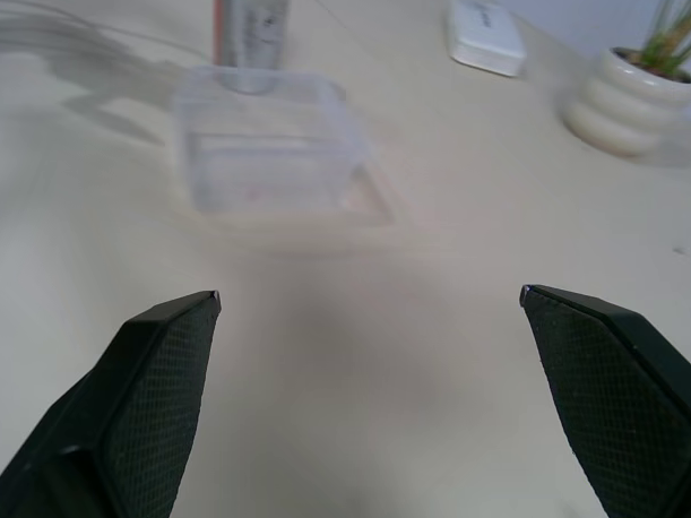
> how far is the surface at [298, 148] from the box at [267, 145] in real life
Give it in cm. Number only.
2.2
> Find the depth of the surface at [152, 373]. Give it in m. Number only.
0.066
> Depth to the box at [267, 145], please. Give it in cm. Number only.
32.2
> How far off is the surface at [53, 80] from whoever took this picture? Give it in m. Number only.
0.322
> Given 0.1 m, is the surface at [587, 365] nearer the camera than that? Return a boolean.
True
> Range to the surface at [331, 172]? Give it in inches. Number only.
12.5
